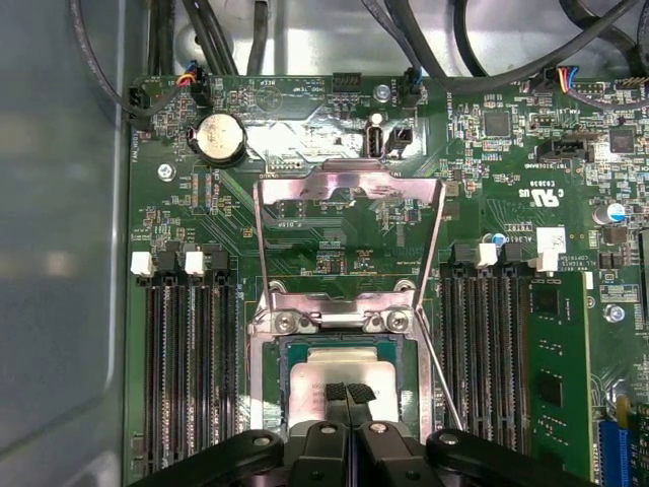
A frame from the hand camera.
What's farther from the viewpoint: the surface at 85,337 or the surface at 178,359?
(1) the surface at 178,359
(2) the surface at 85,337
1

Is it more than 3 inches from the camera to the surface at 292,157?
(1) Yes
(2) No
1

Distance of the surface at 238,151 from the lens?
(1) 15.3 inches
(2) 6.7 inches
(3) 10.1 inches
2

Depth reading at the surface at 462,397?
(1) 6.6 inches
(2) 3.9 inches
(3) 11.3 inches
1

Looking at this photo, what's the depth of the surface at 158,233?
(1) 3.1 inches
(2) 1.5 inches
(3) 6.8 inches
3

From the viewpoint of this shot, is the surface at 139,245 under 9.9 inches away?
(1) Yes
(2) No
1

